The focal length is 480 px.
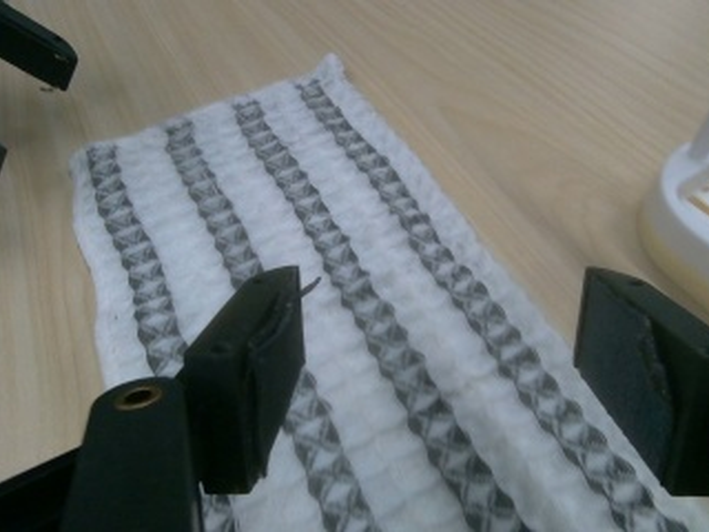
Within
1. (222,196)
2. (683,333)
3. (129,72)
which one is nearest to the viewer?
(683,333)

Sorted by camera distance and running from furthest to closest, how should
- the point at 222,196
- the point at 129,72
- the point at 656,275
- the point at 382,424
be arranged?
the point at 129,72, the point at 222,196, the point at 656,275, the point at 382,424

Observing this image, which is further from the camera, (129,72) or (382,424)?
(129,72)

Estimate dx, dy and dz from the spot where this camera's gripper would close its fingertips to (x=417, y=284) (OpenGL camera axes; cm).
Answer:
(0.6, -0.1, -7.1)

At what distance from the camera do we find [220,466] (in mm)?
72

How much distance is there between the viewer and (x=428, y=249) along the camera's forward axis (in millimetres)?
191

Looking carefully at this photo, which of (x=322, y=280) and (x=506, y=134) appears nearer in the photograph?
(x=322, y=280)

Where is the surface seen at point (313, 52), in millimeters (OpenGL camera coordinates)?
(-23, 123, -279)

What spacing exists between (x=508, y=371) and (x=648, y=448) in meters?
0.086

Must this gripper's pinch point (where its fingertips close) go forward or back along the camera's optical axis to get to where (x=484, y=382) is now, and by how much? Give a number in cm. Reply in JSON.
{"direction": "forward", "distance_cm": 4.7}

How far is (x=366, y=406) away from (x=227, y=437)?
3.63 inches

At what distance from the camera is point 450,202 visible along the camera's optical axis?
0.204 meters

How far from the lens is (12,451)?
0.162 meters

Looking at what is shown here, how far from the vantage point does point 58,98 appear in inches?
10.70

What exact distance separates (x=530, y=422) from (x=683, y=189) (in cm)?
10.8

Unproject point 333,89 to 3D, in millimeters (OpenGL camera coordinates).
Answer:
(-10, 92, -254)

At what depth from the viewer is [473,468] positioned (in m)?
0.143

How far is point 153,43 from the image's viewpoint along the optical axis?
0.297m

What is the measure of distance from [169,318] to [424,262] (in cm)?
9.7

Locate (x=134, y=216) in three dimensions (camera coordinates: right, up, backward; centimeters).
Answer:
(-9.4, 2.1, -21.5)

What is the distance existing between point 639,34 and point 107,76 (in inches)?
11.98

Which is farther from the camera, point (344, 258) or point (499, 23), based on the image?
point (499, 23)

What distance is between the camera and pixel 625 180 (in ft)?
0.665

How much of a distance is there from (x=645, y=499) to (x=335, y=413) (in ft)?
0.316

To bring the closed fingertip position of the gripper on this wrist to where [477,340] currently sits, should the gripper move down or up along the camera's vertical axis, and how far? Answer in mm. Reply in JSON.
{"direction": "down", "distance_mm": 20}

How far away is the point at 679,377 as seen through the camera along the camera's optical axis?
0.067 metres

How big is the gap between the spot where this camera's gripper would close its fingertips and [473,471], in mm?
66
